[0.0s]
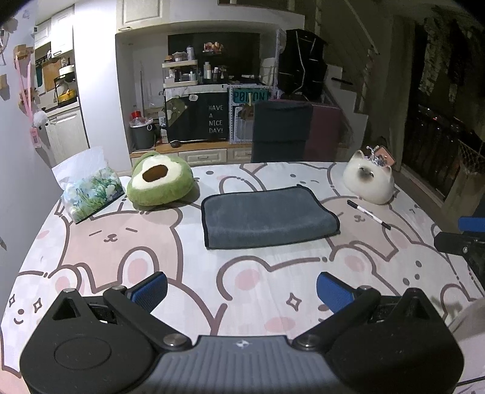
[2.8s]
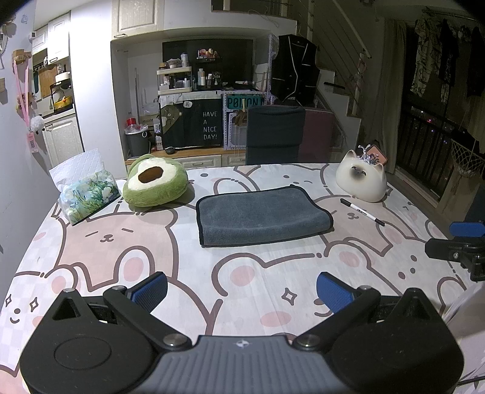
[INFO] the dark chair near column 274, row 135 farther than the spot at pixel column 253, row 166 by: 56.6 cm
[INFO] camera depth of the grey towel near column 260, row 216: 52.6 cm
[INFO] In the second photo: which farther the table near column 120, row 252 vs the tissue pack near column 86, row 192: The tissue pack
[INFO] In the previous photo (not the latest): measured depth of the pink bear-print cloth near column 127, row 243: 45.3 cm
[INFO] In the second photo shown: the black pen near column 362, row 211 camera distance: 56.6 cm
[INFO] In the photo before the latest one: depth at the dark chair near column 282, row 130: 128.6 cm
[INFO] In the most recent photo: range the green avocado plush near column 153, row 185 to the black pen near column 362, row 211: 55.0 cm
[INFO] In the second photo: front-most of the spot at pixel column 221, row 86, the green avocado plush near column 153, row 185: The green avocado plush near column 153, row 185
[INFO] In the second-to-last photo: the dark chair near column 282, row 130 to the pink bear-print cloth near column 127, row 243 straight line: 114.0 cm
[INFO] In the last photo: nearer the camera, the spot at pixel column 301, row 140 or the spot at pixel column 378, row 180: The spot at pixel column 378, row 180
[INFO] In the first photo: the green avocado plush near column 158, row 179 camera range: 50.6 cm
